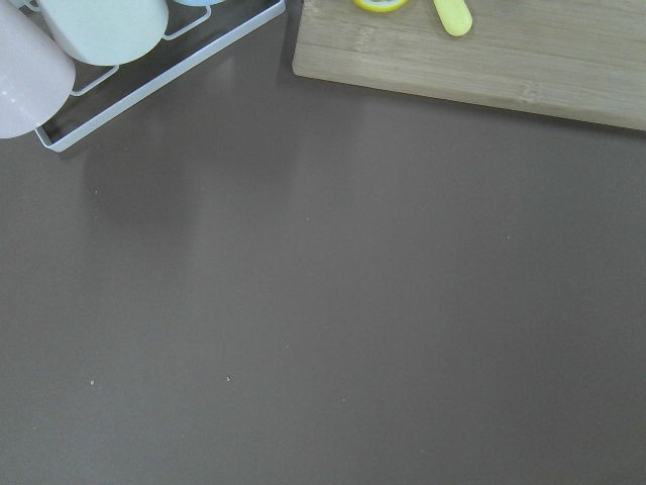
the surface at (136, 359) distance from viewpoint: 376 millimeters
the surface at (326, 216) distance from viewpoint: 378 millimeters
the surface at (102, 374) distance from viewpoint: 377 millimeters
the surface at (88, 451) distance from viewpoint: 373 millimeters
the surface at (471, 337) distance from viewpoint: 368 millimeters
